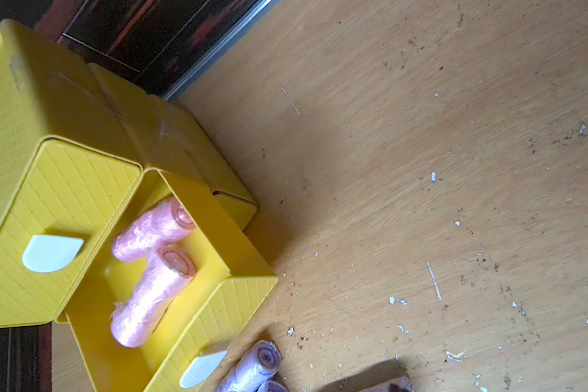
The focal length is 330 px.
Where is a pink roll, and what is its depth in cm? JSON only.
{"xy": [168, 276], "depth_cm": 31.0}
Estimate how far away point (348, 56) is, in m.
0.38
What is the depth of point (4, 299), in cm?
28.2
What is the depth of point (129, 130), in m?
0.31
